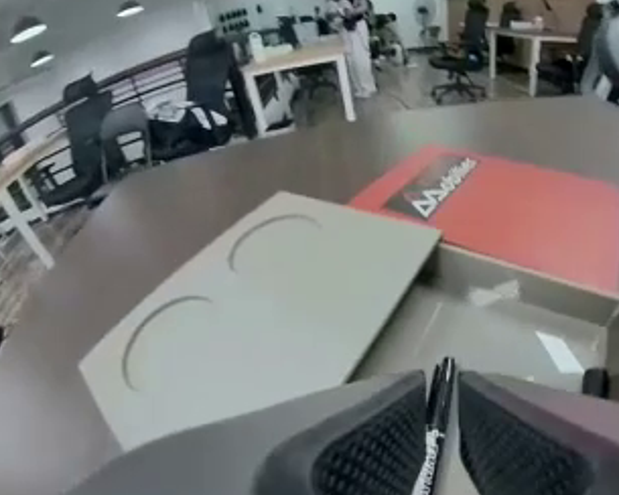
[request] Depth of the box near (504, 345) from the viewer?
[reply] 178 millimetres
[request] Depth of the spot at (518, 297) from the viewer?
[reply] 192 millimetres
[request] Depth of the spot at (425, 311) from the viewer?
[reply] 223 millimetres
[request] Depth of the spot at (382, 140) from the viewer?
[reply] 508 millimetres
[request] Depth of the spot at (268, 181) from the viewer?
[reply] 494 millimetres
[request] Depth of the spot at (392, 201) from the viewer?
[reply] 292 millimetres
